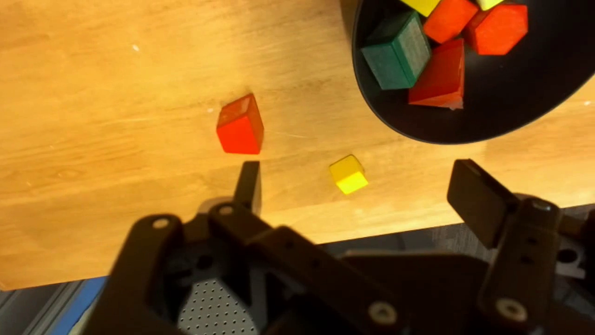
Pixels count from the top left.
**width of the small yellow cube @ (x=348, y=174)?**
About 1.2 in

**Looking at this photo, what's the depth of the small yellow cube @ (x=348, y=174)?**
About 12.8 in

